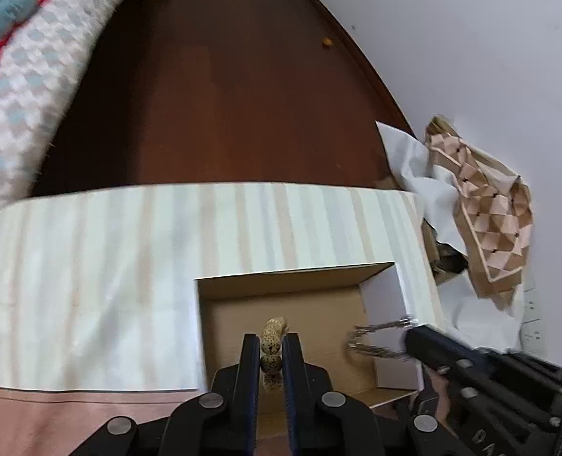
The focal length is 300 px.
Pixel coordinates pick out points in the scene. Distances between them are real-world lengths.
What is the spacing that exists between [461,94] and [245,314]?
3.230ft

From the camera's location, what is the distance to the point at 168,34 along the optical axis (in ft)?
3.829

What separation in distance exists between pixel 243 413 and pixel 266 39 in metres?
1.583

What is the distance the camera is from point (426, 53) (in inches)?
35.22

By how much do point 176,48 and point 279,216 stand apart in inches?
48.05

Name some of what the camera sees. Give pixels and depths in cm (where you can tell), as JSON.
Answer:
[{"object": "wooden bead bracelet", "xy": [273, 338]}, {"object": "chain", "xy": [370, 351]}, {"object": "striped cloth", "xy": [85, 275], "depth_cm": 24.8}, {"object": "open cardboard box", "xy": [300, 277], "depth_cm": 24.3}]

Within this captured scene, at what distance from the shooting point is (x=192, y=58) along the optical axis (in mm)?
1100

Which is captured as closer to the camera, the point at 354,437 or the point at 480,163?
the point at 354,437

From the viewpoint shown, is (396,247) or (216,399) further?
(396,247)

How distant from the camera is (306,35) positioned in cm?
139.6

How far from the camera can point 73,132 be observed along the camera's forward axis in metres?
0.814

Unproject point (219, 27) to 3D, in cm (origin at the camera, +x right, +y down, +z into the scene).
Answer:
(-29.9, -104.5, 126.3)

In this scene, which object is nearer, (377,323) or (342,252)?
(377,323)

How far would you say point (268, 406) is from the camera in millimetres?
227

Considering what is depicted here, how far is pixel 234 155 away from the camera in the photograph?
91.1 cm

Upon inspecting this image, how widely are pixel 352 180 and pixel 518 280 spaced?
61.4cm

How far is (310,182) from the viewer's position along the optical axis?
93.4 cm

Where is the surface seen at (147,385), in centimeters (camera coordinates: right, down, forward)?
(-12.0, 13.9, 22.0)
